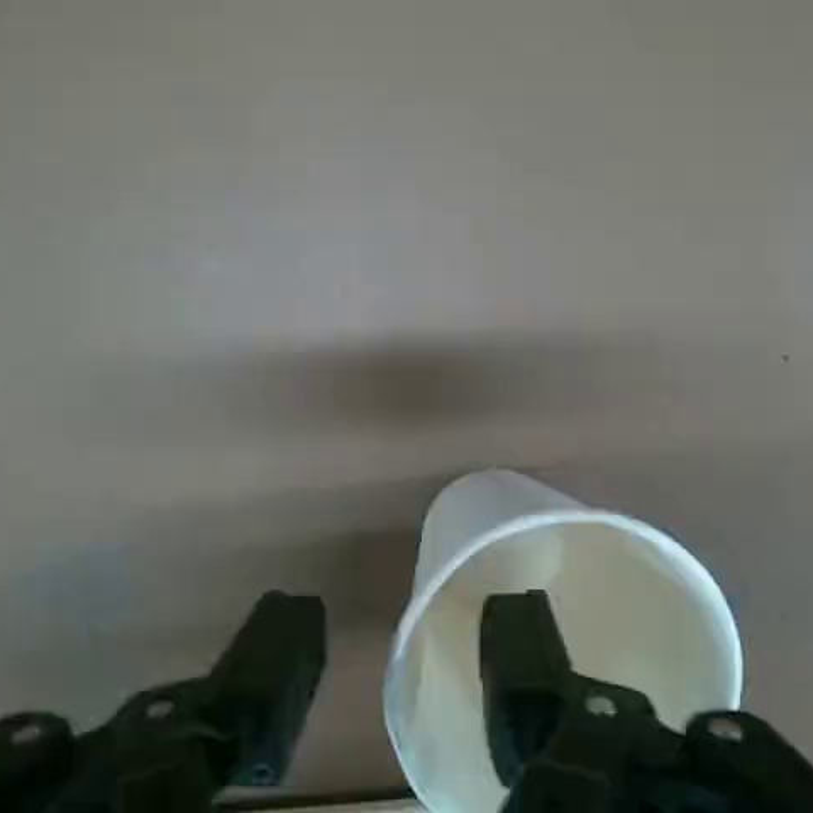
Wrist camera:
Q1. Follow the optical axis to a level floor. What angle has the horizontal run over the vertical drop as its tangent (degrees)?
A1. roughly 6°

